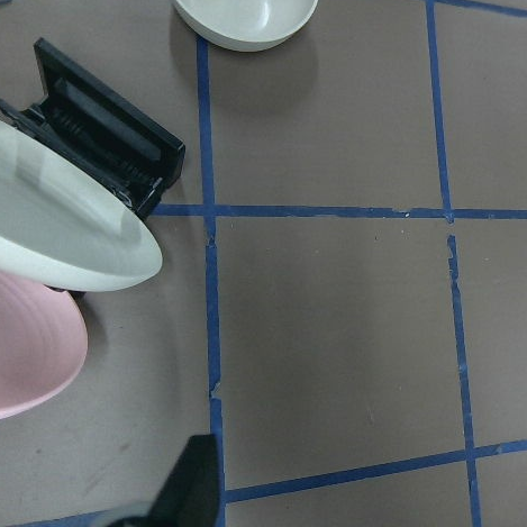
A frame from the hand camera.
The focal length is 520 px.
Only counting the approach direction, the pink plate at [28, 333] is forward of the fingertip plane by 7 inches.
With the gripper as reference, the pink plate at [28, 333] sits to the left.
